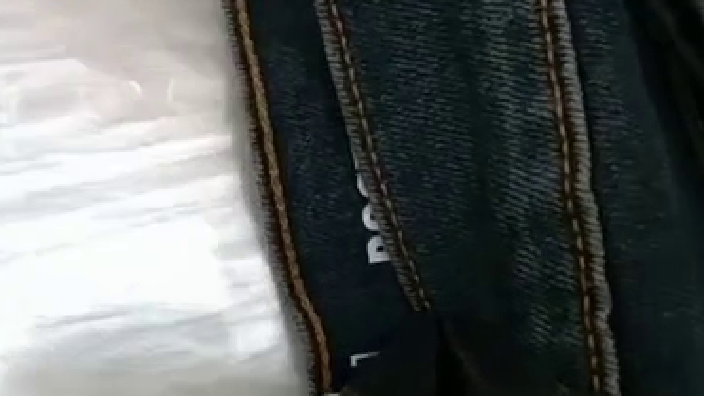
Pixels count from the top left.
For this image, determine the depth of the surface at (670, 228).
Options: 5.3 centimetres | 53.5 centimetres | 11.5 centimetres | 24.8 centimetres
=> 11.5 centimetres
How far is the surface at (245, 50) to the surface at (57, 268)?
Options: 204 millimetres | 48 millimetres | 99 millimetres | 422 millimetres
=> 48 millimetres
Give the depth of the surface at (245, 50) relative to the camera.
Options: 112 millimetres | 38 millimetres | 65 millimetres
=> 112 millimetres
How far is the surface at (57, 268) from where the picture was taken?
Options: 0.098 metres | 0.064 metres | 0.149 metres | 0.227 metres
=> 0.098 metres
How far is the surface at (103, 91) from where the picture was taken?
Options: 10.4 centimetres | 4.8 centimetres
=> 10.4 centimetres
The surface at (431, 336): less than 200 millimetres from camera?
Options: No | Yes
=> Yes
